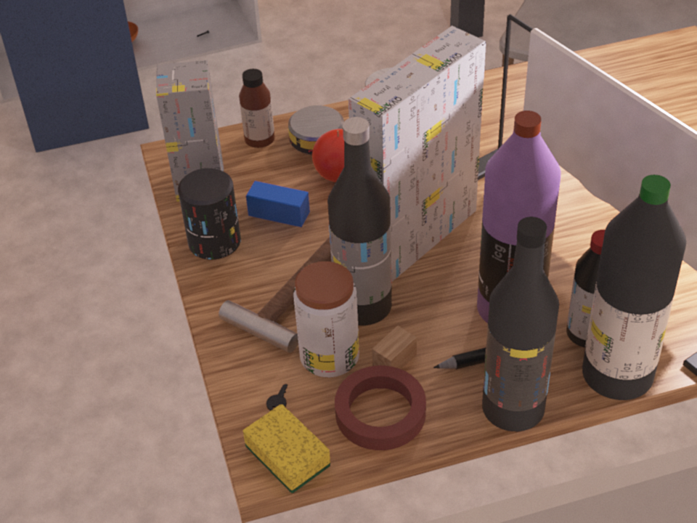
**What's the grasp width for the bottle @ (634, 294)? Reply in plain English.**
The bottle @ (634, 294) is roughly 0.09 meters across.

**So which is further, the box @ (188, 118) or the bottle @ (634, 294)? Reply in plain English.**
Comparing the box @ (188, 118) with the bottle @ (634, 294), the object at greater depth is the box.

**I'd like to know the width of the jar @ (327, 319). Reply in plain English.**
A grasp on the jar @ (327, 319) requires a jaw opening of about 0.07 meters.

